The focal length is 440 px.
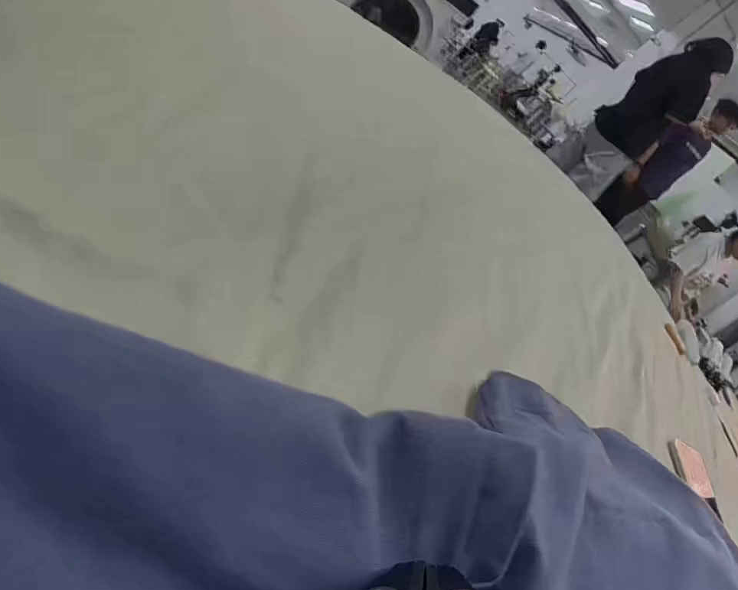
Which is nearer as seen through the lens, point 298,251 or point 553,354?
point 298,251

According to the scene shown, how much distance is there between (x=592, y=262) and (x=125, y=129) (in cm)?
54.8

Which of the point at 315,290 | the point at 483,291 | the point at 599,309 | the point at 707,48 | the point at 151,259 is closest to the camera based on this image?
the point at 151,259

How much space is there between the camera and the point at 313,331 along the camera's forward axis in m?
0.148

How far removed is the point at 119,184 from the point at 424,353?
0.134 meters

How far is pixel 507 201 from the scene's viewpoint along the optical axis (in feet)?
1.415

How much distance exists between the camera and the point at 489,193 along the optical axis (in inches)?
15.85

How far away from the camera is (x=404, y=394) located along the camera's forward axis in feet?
0.508

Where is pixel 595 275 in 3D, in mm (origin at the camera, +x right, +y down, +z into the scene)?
(284, -34, 503)

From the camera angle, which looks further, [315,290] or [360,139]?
[360,139]

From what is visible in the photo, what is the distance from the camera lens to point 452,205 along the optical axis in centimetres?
31.4

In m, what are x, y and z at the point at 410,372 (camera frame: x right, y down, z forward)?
(0.016, 0.030, 0.166)

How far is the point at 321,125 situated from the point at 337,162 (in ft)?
0.133

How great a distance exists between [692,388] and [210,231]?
707 mm

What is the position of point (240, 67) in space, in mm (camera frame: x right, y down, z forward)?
(-84, -148, 254)

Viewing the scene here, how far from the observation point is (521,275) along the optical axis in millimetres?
314

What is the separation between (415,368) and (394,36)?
217.4 centimetres

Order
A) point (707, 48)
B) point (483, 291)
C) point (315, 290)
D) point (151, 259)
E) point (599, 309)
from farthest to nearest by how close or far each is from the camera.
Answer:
point (707, 48) > point (599, 309) > point (483, 291) > point (315, 290) > point (151, 259)

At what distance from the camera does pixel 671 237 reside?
2163 mm

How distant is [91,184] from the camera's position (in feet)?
0.415

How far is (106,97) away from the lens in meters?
0.159

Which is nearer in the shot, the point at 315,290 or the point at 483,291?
the point at 315,290

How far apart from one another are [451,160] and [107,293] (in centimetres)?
34.8
